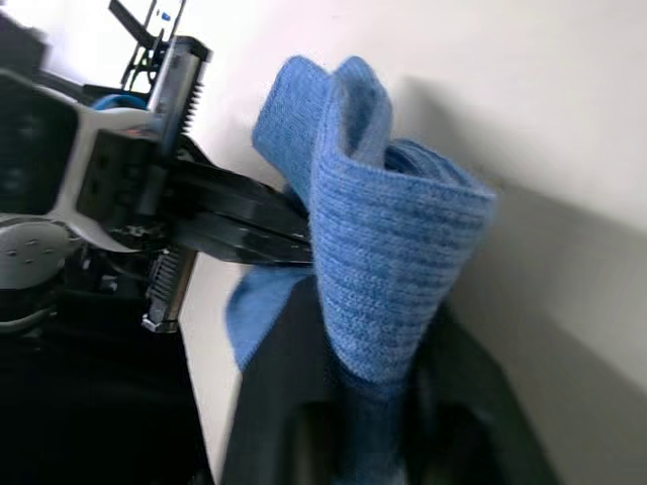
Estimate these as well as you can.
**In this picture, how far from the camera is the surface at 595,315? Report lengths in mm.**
76 mm

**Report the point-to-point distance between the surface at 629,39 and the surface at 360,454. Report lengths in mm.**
99 mm

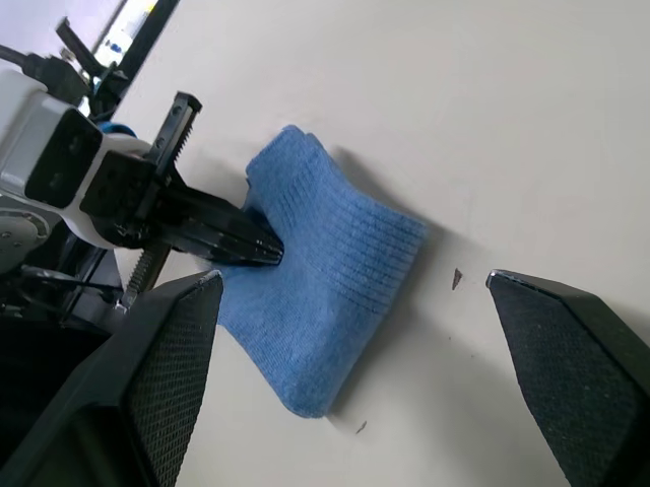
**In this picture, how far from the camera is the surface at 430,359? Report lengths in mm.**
132 mm

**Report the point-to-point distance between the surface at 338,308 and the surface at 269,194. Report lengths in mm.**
80 mm

